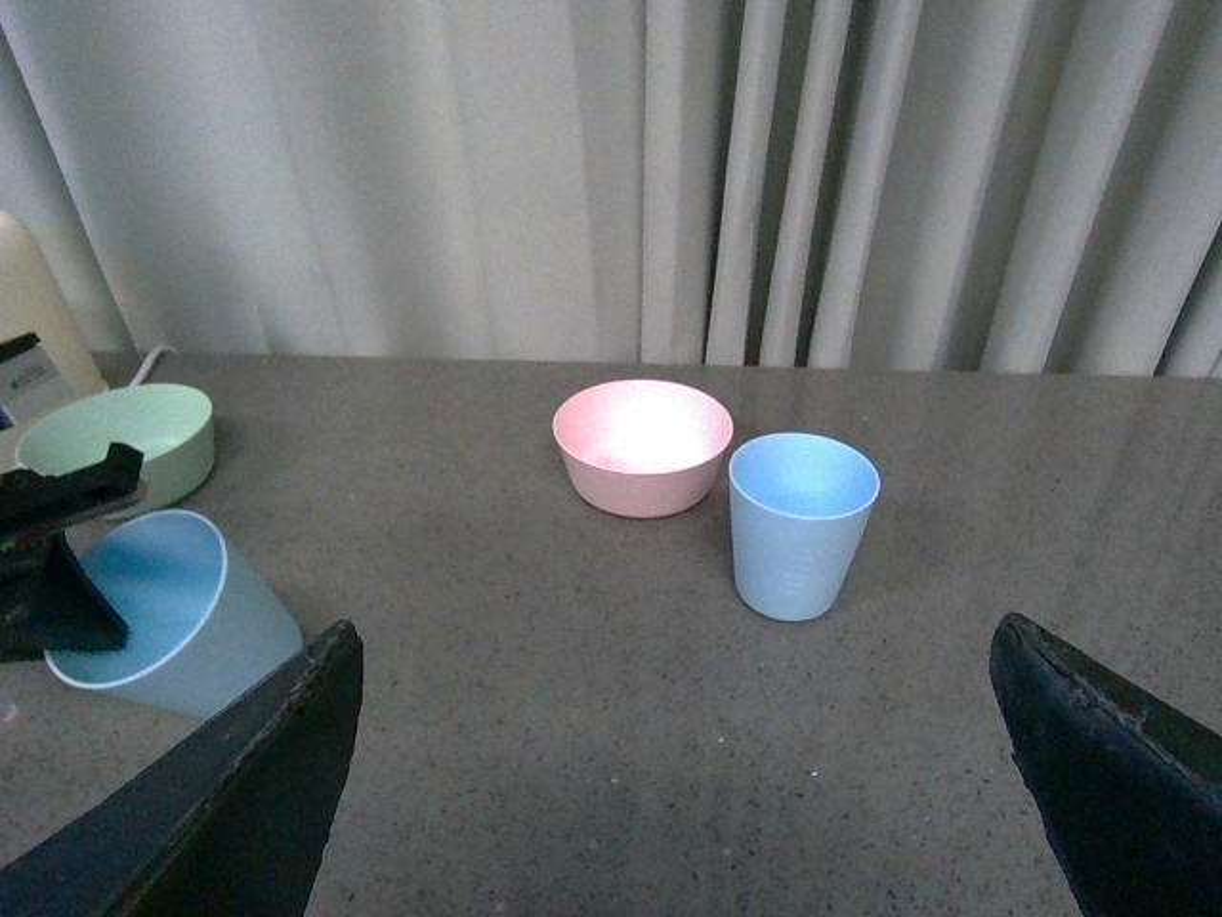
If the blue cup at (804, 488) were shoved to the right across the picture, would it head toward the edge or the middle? the edge
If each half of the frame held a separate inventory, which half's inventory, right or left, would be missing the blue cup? left
